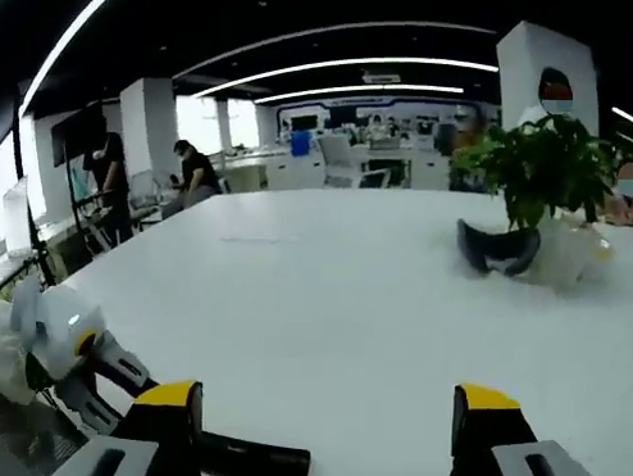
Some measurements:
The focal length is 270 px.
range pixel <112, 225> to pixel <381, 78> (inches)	205.6
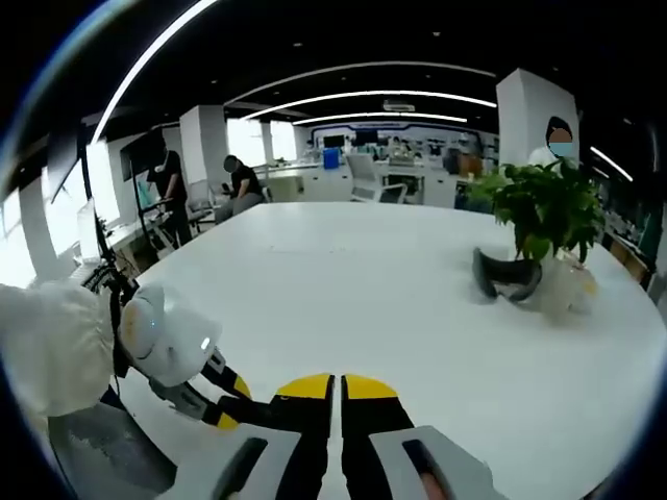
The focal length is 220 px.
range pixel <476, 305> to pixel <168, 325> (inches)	18.4
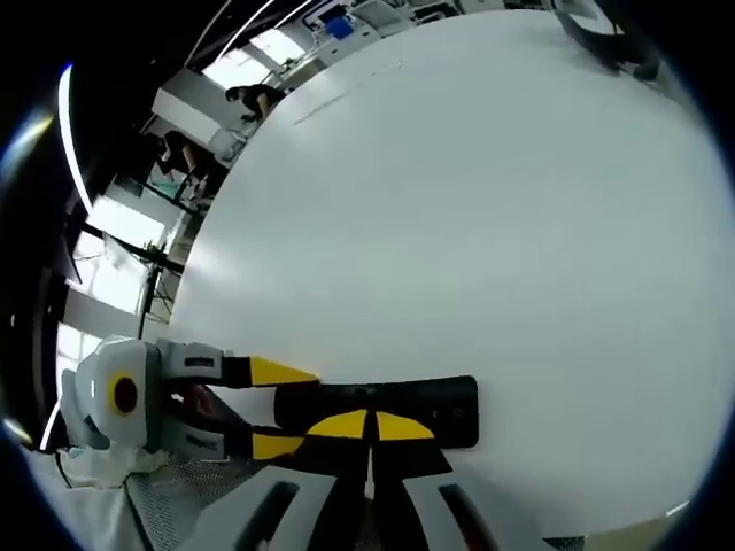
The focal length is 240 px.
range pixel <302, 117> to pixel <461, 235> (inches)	21.1
